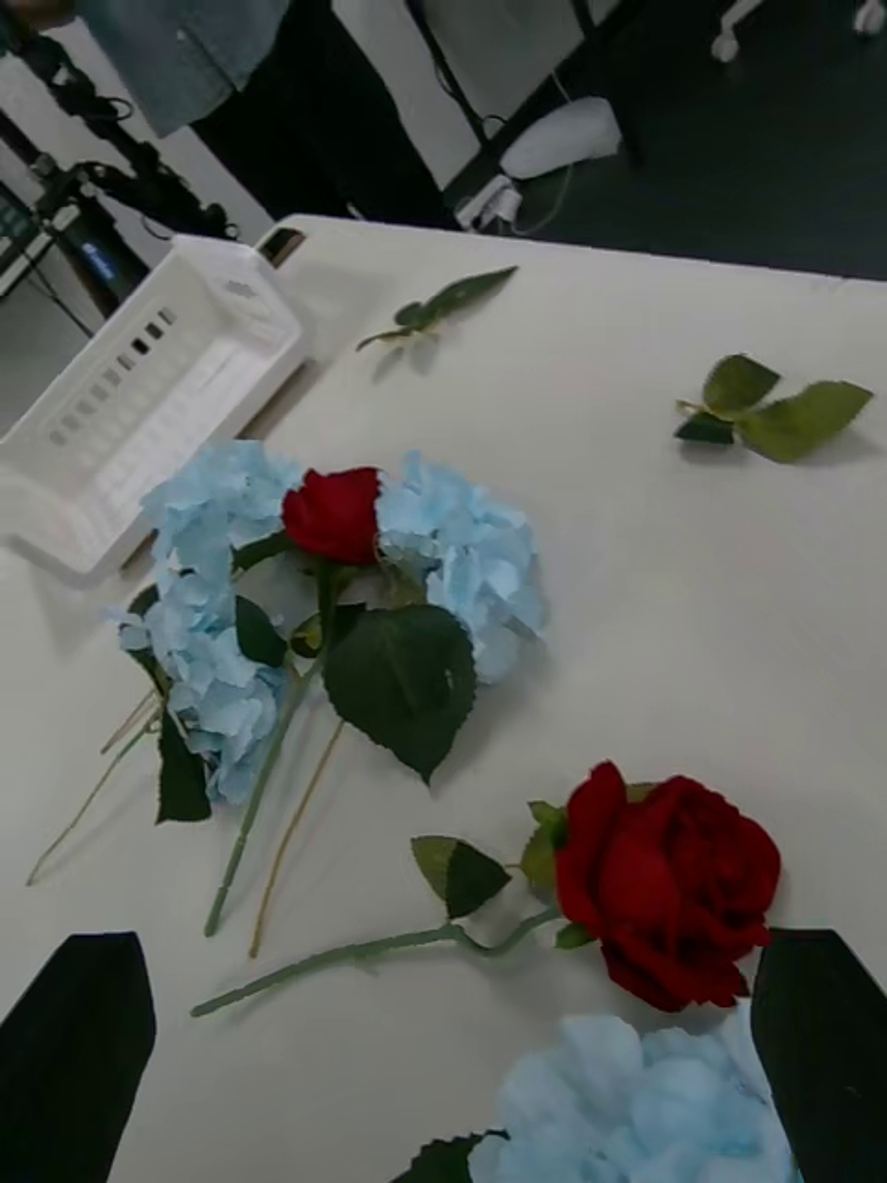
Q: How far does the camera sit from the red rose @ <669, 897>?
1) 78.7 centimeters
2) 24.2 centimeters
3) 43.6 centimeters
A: 2
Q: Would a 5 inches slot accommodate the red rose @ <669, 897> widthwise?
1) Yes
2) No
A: 1
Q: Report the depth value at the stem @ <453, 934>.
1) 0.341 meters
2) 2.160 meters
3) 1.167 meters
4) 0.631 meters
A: 1
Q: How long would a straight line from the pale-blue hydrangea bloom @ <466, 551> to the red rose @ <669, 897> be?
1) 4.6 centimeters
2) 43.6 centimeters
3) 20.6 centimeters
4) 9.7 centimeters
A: 3
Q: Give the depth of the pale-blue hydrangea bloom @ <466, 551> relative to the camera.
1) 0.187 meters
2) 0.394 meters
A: 2
